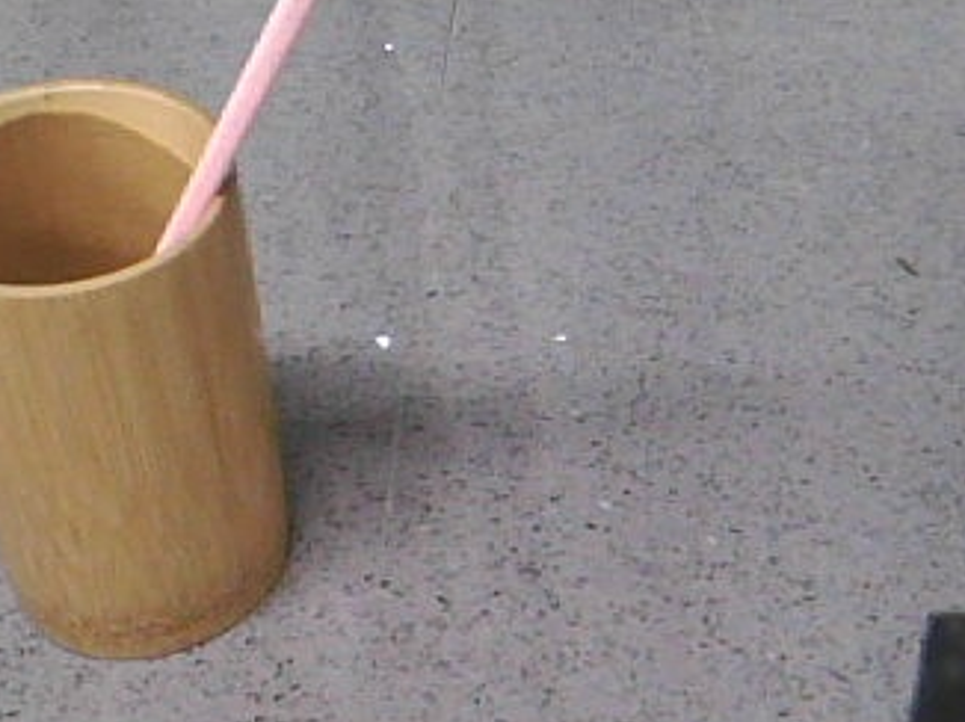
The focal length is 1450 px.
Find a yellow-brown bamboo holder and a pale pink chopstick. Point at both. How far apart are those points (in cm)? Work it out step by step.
Yellow-brown bamboo holder: at (96, 380), depth ≈ 31.2 cm
Pale pink chopstick: at (285, 34), depth ≈ 29.3 cm
Gap in the image plane ≈ 8.2 cm
Depth gap = 31.2 - 29.3 = 1.9 cm
Straight-line distance = √(gap in the image plane² + depth gap²) = √(8.2² + 1.9²) = 8.4 cm
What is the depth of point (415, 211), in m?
0.527
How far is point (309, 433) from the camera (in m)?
0.445
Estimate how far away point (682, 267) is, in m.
0.500
